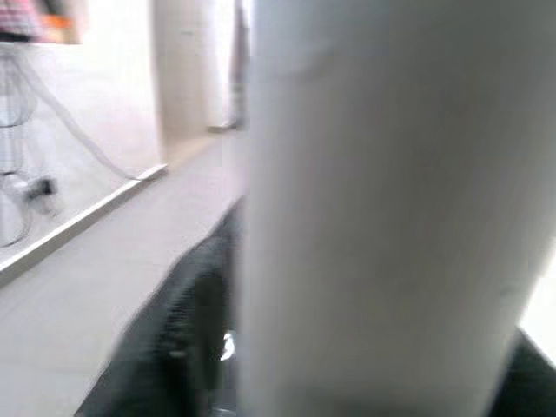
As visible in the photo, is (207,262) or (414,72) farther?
(207,262)

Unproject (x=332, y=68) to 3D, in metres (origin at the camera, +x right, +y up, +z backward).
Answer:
(0.007, 0.016, -0.042)

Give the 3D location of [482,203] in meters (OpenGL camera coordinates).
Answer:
(0.028, 0.000, -0.048)

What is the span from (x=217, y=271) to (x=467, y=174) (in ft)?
0.138

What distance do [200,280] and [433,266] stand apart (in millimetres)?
38

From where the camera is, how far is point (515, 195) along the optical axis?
0.049 m

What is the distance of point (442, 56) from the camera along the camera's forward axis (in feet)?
0.135

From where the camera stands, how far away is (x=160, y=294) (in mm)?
61

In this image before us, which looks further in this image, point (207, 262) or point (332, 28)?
point (207, 262)

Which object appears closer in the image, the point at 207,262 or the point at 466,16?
the point at 466,16

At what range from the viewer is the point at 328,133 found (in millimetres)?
45

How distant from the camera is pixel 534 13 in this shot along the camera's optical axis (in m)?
0.041

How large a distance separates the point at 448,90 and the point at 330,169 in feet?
0.056

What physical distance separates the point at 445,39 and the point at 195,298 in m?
0.053

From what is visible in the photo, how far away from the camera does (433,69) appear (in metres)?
0.041

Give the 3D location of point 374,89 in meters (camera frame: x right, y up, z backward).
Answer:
(0.012, 0.014, -0.042)

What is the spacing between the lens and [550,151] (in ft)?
0.158

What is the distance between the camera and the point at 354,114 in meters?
0.043

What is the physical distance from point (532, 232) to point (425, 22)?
3.5cm

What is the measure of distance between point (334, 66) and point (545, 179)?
35mm

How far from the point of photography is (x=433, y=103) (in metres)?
0.043
